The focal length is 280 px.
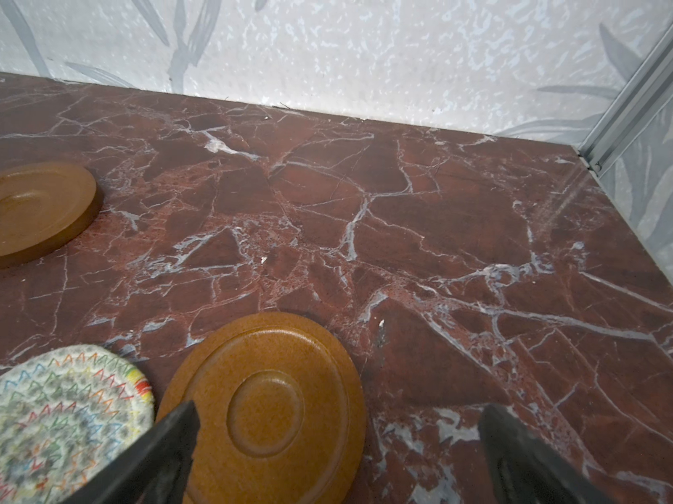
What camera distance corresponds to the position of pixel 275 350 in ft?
0.571

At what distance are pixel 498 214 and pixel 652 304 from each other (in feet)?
0.423

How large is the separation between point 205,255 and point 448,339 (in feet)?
0.627

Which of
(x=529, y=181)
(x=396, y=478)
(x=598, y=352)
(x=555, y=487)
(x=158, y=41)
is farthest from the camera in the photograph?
(x=158, y=41)

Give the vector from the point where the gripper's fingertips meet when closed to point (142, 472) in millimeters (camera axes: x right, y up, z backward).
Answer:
(-45, 1, 26)

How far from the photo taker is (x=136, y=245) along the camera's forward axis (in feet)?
0.740

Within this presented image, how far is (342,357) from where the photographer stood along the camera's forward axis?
0.171 metres

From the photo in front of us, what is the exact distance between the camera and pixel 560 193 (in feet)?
1.015

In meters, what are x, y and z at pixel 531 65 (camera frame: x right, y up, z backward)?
(0.242, 0.218, -0.359)

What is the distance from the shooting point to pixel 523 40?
34.3cm

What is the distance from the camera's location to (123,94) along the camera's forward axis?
37.3cm

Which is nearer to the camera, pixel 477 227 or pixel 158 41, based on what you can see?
pixel 477 227

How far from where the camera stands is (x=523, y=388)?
0.591ft

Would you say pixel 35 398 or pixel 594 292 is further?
pixel 594 292

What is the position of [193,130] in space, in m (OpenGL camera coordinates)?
(-0.168, 0.133, -0.332)

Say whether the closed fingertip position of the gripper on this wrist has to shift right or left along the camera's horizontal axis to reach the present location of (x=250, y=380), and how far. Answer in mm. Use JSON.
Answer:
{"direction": "left", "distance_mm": 48}

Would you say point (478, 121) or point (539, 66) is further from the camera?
point (478, 121)

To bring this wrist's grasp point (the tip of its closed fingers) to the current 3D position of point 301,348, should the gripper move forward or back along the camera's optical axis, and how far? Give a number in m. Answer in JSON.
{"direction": "forward", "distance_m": 0.081}

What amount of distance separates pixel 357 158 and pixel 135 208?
223 millimetres

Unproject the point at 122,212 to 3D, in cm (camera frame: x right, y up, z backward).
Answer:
(-18.7, 3.2, -24.6)

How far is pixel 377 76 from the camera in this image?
384 mm

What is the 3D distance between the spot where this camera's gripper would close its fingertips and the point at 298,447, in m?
0.069

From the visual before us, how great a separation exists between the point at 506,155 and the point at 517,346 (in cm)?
24.3

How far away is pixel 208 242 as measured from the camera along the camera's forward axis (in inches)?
9.15

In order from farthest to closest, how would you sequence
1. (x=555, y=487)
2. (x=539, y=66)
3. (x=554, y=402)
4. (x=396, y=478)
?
(x=539, y=66), (x=554, y=402), (x=396, y=478), (x=555, y=487)

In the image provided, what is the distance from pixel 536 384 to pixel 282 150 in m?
0.299

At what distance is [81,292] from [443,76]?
439mm
